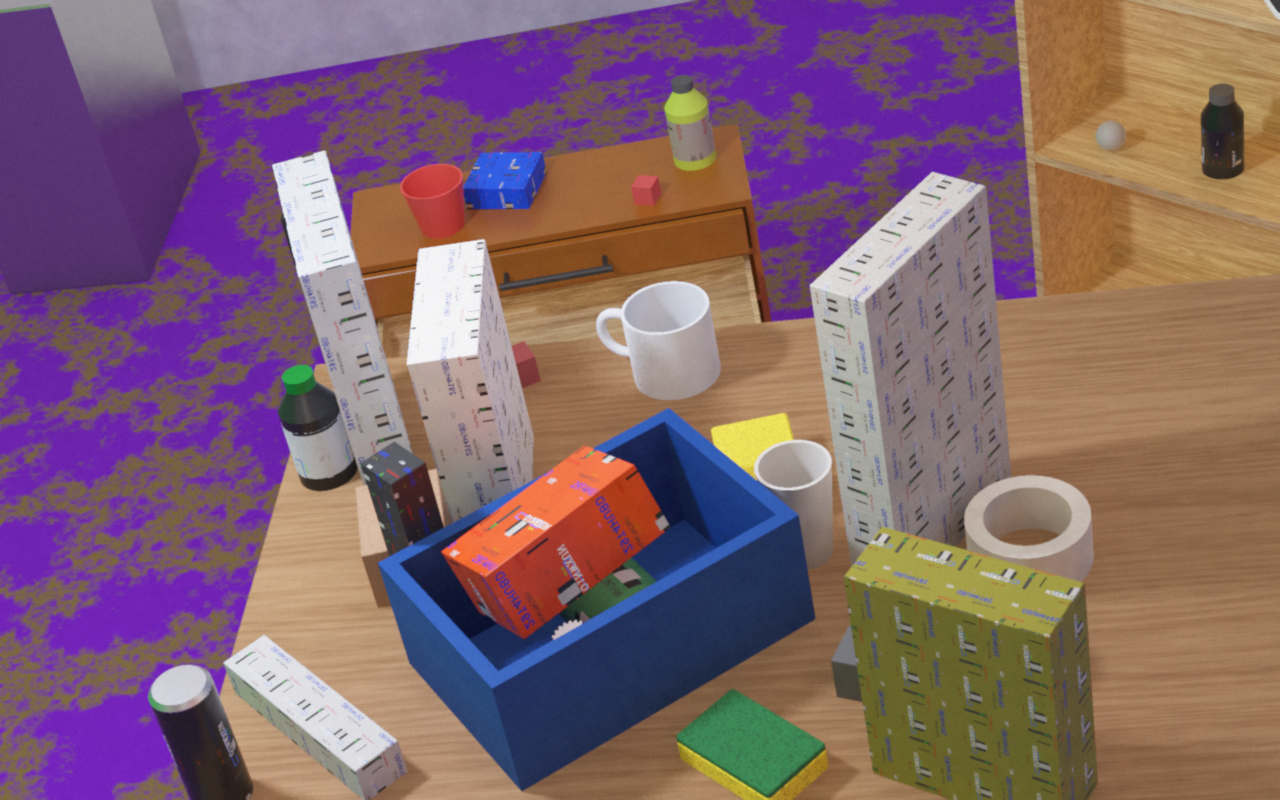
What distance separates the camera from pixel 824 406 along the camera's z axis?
222.9cm

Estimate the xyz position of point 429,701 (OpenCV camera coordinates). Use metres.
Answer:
(-0.182, 0.261, 1.997)

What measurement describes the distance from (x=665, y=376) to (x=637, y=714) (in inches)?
17.20

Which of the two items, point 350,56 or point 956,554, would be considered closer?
point 956,554

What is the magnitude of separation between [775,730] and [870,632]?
16.6 centimetres

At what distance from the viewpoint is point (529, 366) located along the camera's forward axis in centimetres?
232.2

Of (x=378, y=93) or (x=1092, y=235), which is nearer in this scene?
(x=1092, y=235)

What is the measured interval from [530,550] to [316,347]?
2.02 m

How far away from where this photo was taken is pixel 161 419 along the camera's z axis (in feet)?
12.32

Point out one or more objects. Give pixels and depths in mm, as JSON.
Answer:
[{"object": "box", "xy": [556, 540], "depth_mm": 1894}, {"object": "bottle", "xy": [315, 431], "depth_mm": 2210}]

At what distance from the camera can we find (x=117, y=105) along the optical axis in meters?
4.01

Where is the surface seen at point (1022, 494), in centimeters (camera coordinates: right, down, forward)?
(33.4, 8.3, 202.0)

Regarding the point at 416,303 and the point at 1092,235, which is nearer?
the point at 416,303

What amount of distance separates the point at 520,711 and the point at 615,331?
148.7 cm

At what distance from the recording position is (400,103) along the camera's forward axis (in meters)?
4.45

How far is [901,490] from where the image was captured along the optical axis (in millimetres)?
1933

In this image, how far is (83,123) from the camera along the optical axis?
3.90m

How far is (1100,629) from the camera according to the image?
1932mm
